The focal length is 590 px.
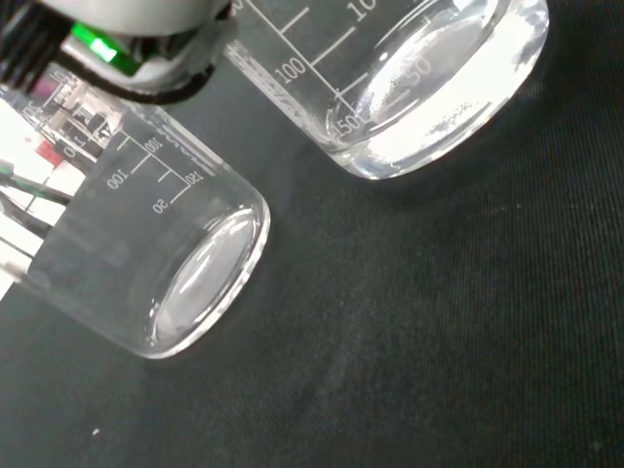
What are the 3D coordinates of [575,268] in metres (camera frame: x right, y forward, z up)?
(0.039, 0.089, -0.005)

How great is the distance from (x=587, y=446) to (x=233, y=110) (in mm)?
271

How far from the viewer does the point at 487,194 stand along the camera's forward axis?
11.5cm

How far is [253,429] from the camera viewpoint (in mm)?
123

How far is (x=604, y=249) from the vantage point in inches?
3.43

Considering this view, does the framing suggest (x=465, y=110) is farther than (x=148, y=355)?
No

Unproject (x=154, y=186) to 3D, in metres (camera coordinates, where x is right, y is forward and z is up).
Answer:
(-0.048, 0.179, 0.015)

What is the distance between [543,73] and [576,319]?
63 millimetres

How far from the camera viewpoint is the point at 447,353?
9.7 centimetres

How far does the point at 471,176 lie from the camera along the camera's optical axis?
121 millimetres

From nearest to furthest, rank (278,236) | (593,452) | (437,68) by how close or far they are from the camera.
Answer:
(593,452) < (437,68) < (278,236)

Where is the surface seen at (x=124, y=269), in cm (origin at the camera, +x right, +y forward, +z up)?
(-5.9, 18.4, -1.1)

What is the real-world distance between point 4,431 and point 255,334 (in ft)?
0.56

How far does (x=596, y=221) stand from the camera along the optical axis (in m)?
0.09

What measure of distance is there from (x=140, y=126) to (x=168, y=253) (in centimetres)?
4.3

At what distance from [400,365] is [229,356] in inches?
2.35

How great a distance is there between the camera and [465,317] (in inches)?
3.89

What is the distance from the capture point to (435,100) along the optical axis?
0.12m

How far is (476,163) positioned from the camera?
12.3 centimetres

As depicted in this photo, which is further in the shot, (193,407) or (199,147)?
(199,147)

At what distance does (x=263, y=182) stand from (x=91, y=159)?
63mm

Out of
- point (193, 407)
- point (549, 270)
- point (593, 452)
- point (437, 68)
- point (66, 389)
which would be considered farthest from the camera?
point (66, 389)

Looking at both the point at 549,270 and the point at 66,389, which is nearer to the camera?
the point at 549,270
